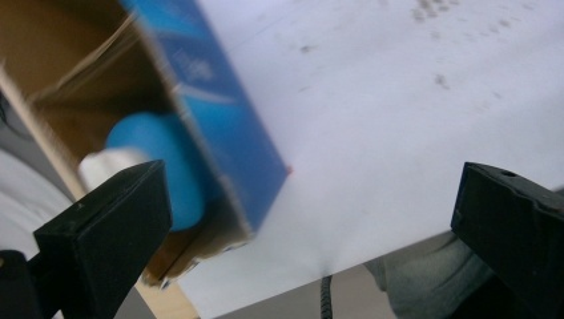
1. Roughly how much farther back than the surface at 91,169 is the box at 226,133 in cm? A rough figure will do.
7 cm
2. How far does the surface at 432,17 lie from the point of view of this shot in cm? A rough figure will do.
29 cm
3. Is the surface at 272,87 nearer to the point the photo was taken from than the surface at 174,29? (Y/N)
N
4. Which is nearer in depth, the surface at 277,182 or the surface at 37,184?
The surface at 277,182
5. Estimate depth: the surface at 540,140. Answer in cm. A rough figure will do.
30 cm
